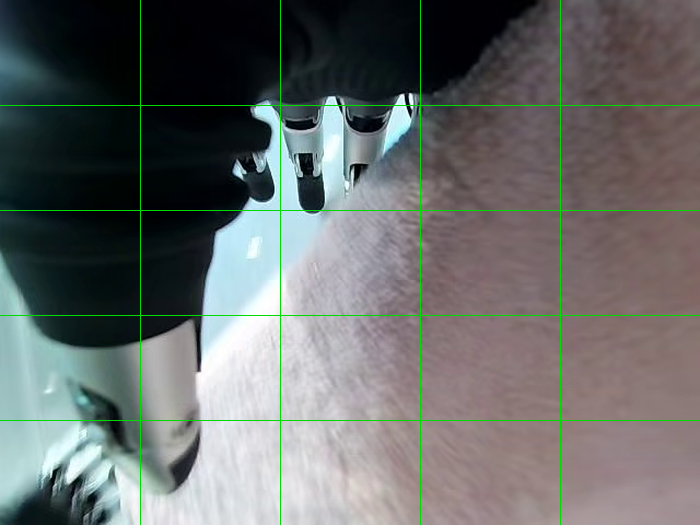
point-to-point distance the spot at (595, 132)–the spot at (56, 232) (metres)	0.12
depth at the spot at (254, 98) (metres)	0.06
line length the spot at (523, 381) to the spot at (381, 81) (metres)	0.10
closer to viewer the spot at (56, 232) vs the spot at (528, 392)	spot at (56, 232)
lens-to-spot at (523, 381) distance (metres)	0.10
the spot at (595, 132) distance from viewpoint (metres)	0.09
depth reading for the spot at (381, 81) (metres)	0.09
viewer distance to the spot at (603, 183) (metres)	0.09
